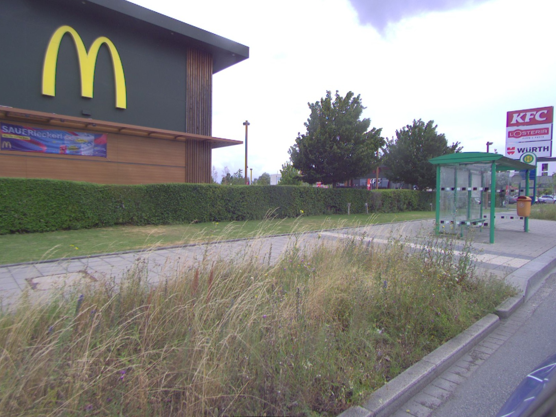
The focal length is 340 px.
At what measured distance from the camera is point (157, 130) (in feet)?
53.5

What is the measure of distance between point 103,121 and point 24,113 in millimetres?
2819

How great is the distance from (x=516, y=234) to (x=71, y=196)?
14029 mm

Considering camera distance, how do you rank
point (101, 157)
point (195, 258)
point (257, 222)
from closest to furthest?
point (195, 258), point (257, 222), point (101, 157)

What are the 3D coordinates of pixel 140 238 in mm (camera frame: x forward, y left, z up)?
(8399, 3411, -708)

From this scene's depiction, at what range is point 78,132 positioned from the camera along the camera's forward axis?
14822 mm

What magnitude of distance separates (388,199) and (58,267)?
1928cm

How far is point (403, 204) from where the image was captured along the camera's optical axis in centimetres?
2327

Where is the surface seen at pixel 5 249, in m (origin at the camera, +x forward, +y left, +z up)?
(6.64, 5.45, -0.78)

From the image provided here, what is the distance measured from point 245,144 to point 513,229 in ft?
49.5

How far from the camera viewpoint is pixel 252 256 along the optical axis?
6.84 m

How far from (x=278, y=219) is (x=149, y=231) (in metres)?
6.05

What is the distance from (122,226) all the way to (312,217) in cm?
787

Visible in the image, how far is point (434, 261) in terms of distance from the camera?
6.24 meters

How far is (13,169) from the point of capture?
43.5ft

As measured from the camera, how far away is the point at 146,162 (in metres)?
17.0

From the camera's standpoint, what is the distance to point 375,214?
17.6 meters

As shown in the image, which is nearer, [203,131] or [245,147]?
[203,131]

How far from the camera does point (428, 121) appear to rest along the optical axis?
24800 millimetres

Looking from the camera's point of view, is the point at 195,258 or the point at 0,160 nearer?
the point at 195,258

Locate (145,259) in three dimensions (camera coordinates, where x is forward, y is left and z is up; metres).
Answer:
(6.41, 2.50, -0.92)

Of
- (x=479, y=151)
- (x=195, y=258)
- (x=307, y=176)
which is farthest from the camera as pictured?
(x=307, y=176)

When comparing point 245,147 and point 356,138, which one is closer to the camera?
point 356,138
